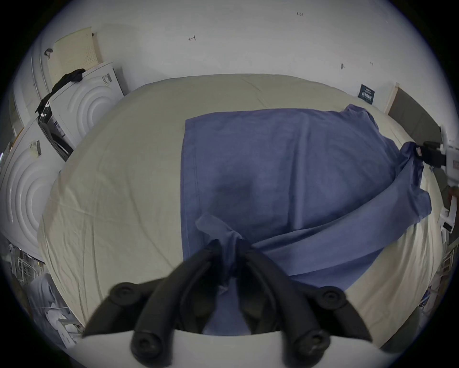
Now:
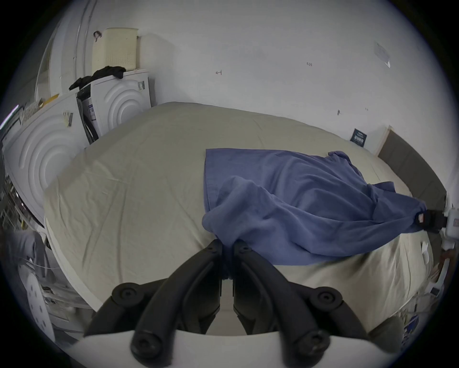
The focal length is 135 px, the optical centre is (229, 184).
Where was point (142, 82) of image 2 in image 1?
[107, 75]
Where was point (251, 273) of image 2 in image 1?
on the gripper
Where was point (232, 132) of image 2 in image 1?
[220, 99]
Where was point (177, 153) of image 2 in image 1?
[146, 148]
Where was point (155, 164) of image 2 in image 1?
[119, 175]
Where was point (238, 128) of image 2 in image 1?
[228, 93]
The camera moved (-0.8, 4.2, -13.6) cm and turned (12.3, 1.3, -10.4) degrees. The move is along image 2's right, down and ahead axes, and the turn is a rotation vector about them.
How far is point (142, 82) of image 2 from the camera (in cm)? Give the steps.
Match in image 1: (107, 75)
Lens distortion: too large to triangulate
Depth ≈ 73.0 cm
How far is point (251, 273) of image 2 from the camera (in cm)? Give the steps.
Match in image 1: it moves with the camera, so can't triangulate
Depth ≈ 6.5 cm
